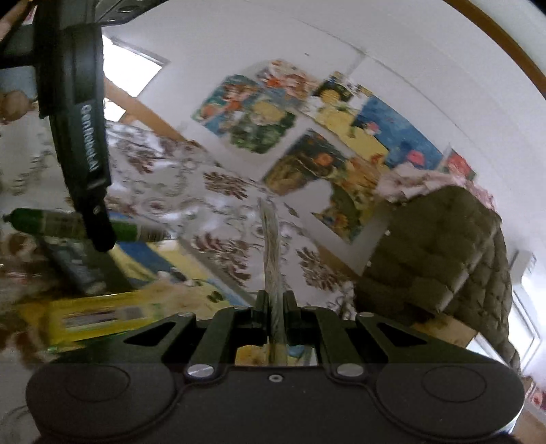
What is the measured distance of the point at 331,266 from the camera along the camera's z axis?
110.9 cm

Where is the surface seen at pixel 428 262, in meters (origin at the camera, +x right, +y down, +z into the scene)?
(0.463, 0.082, 0.676)

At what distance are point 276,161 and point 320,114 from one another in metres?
0.34

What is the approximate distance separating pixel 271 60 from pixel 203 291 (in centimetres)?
135.6

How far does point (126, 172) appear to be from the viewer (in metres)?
0.51

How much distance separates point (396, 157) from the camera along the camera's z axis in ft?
3.81

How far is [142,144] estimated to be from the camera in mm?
653

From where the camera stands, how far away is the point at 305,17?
3.898ft

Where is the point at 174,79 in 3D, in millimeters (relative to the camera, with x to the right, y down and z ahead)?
(-628, -963, 1272)

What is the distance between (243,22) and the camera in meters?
1.23

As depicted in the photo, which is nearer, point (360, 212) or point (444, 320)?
point (444, 320)

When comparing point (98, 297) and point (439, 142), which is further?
point (439, 142)

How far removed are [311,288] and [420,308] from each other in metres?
0.33

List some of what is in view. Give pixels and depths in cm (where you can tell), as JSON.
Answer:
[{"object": "yellow packet", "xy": [102, 317], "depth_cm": 17.1}, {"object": "thin flat packet", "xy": [271, 246]}, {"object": "olive quilted jacket", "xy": [443, 259], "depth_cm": 63.1}]

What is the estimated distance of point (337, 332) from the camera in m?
0.08

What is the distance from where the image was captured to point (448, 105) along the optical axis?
3.673ft

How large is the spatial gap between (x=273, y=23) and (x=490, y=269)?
68.85 inches
